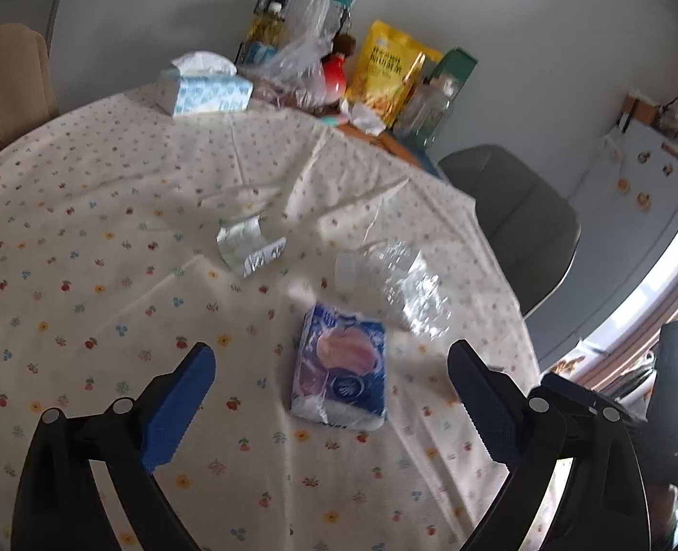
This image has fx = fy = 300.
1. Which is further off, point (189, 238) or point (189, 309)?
Point (189, 238) lies farther out.
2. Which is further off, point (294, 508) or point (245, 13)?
Point (245, 13) lies farther out.
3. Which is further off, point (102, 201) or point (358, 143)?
Point (358, 143) lies farther out.
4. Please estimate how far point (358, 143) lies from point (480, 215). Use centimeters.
About 44.5 cm apart.
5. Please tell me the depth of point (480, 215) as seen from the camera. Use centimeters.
Close to 75.8 cm.
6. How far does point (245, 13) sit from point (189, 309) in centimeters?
Looks like 105.6 cm.
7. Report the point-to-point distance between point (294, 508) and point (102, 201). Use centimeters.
25.8 cm
